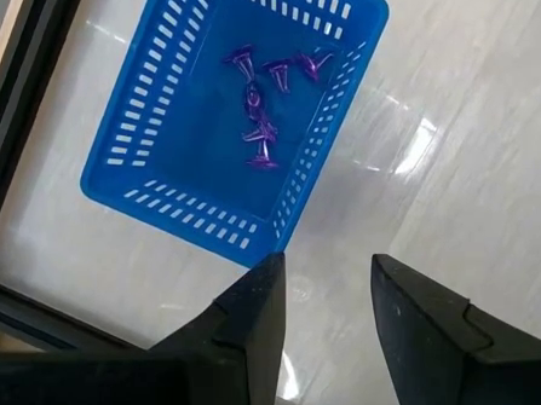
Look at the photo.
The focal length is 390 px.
How far back from the lens is the blue basket at (x=236, y=108), in centimeters?
About 25.1 centimetres.
Tell me how far into the scene the surface at (x=346, y=381) sits, measured from the camera. I need it in centimeters.
About 27.3 centimetres.
Estimate depth: the surface at (x=102, y=196). I need it in centimeters.
About 20.8 centimetres.
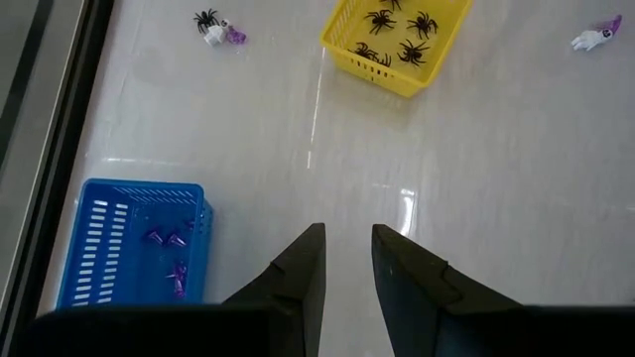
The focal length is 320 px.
How far back from the lens is the blue basket at (x=100, y=249), in centimeters?
About 29.8 centimetres.
Tell me how far into the scene the surface at (x=186, y=252) sits, measured from the camera. I need it in centimeters.
About 32.0 centimetres.
Estimate depth: the surface at (x=255, y=191). I need it in centimeters.
About 33.3 centimetres.
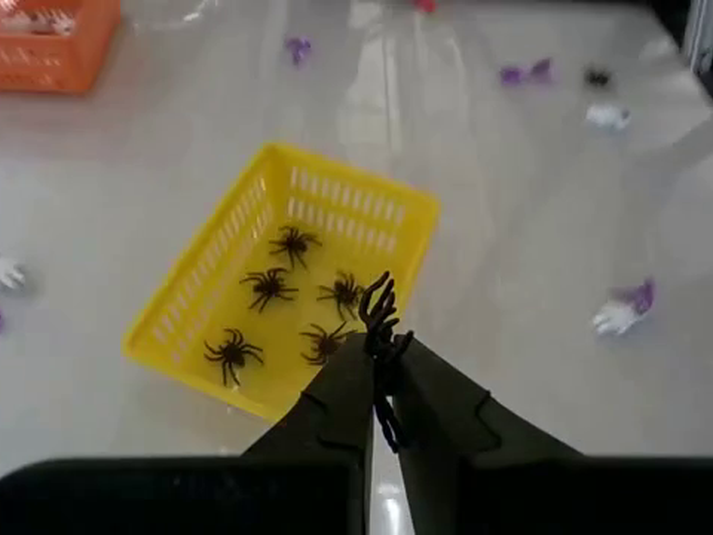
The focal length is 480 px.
How far back from the lens is the yellow basket at (x=193, y=297), in centimeters?
About 25.4 centimetres.
Tell me how far into the scene the surface at (x=299, y=421) sits, measured from the camera. I need it in centimeters.
About 6.6 centimetres.
Estimate depth: the surface at (x=131, y=305). I need it in centimeters.
About 28.1 centimetres.
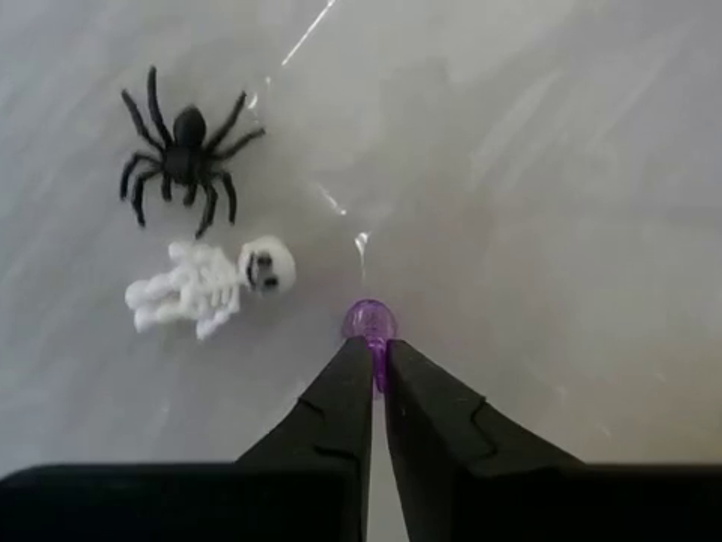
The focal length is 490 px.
How far back from the lens is the surface at (x=617, y=258), in centimeters?
About 13.3 centimetres.
Tell me how far into the scene the black spider at (x=182, y=146) sits, measured from the camera. I need it in centimeters.
About 9.8 centimetres.
Estimate depth: the surface at (x=515, y=112). I need it in centimeters.
About 11.9 centimetres.
